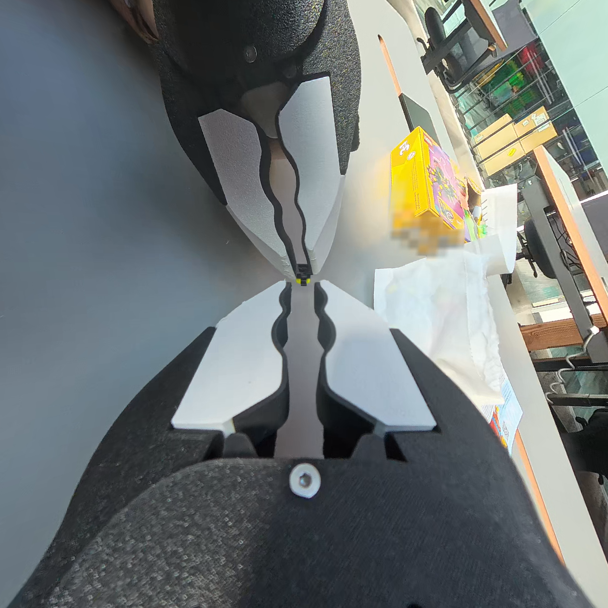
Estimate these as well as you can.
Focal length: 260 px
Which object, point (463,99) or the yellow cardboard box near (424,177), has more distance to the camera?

point (463,99)

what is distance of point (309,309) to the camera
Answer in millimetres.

about 201 mm

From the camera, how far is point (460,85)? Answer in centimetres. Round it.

about 230 cm

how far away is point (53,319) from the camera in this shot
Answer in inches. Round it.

about 5 in

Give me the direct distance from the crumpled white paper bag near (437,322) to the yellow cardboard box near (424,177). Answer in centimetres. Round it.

about 18 cm

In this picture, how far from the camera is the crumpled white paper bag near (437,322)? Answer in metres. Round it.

about 0.20 m

